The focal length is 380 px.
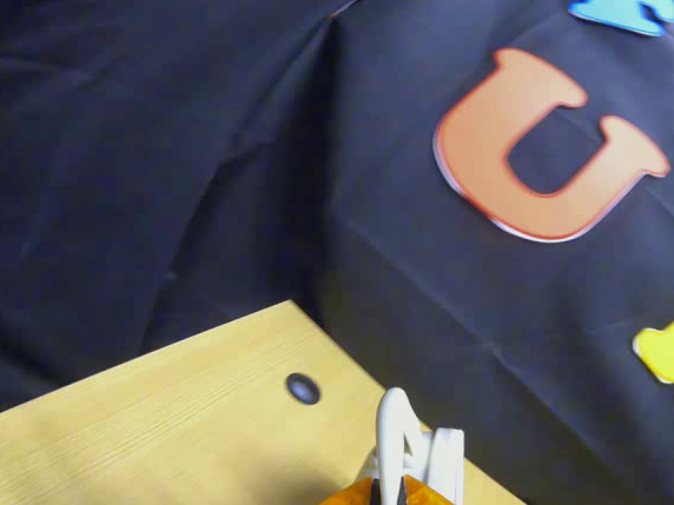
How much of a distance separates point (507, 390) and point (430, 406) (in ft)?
0.413

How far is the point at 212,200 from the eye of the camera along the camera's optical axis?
2.005ft

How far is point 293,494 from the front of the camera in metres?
0.283

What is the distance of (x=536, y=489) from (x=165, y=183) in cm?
83.8

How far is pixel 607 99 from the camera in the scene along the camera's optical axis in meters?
0.403

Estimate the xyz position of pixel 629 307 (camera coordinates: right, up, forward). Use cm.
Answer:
(39.1, -6.6, 38.6)

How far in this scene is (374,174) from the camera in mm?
526

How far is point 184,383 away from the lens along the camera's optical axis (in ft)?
1.115

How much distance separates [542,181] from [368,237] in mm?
260

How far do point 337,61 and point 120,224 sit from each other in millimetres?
444

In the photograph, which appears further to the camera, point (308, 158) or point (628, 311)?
point (308, 158)

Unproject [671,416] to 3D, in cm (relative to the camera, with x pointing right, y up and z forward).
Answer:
(49.5, -25.2, 33.6)

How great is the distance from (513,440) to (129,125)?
2.622 ft

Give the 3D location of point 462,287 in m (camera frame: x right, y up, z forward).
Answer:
(0.170, -0.052, 0.484)

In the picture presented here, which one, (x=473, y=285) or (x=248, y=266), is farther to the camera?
(x=248, y=266)

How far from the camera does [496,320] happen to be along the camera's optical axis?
1.523 ft

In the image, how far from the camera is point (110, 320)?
24.52 inches

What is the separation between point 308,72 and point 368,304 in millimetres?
429

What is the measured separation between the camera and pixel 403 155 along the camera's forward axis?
51.0cm

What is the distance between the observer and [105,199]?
518 mm
